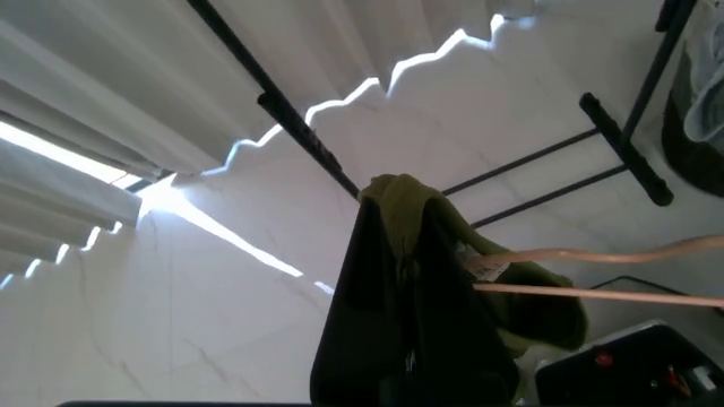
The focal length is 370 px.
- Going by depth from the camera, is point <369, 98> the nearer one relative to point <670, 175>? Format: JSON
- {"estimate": false}
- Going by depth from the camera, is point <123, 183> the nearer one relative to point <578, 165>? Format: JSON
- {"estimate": false}
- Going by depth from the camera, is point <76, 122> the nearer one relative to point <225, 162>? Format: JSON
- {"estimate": true}
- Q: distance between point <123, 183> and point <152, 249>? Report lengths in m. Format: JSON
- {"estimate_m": 0.35}
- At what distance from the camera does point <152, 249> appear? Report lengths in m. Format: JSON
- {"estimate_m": 1.58}
